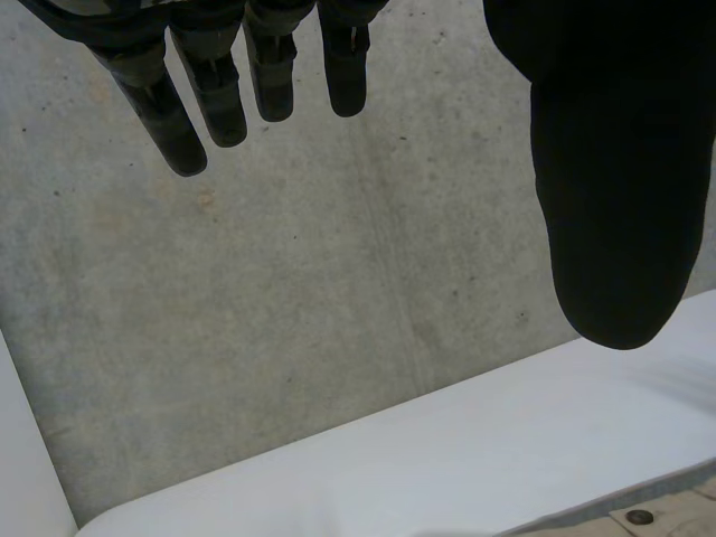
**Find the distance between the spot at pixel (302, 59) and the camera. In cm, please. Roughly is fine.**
Around 68cm.

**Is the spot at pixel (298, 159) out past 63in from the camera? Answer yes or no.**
no

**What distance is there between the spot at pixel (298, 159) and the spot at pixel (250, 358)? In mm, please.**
roughly 322mm

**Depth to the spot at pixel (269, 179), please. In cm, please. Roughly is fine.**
I'd say 68cm.

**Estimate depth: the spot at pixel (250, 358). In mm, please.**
Close to 693mm.

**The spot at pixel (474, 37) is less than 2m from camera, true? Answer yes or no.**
yes

